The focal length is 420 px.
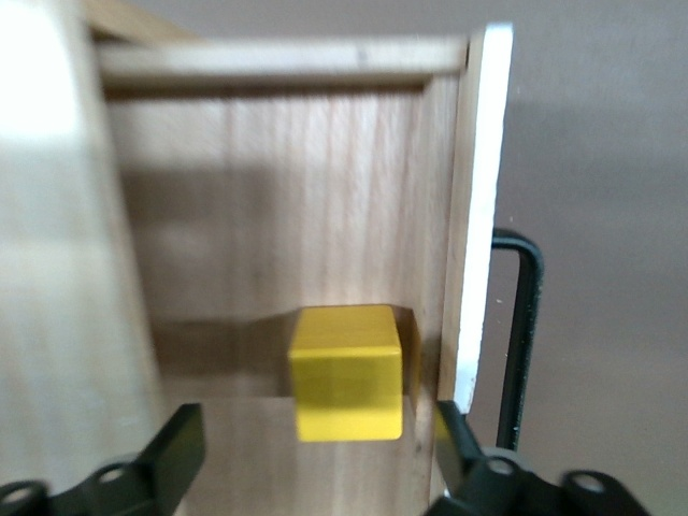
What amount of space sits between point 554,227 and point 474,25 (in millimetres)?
163

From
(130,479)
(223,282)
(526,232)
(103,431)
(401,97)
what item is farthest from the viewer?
(526,232)

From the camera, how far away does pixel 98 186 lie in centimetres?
11.3

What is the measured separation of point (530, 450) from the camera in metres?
0.397

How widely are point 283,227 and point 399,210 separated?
0.169ft

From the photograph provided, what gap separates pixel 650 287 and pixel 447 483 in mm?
304

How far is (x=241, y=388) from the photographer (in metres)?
0.212

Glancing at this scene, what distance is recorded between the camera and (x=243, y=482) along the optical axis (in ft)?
0.759

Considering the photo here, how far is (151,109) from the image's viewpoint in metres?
0.171

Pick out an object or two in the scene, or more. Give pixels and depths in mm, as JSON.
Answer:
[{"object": "yellow block", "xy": [345, 372], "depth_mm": 163}]

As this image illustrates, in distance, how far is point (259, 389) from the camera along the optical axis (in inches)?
8.33

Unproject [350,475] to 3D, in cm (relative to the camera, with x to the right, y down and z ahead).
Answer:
(0.2, 11.8, 22.6)

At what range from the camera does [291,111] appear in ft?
0.554

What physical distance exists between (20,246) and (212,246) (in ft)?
0.255

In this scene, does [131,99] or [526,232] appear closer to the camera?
[131,99]

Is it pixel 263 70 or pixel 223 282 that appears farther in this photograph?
pixel 223 282

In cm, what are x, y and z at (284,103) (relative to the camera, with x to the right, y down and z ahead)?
(-2.5, -6.3, 16.8)

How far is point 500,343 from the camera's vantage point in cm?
36.3
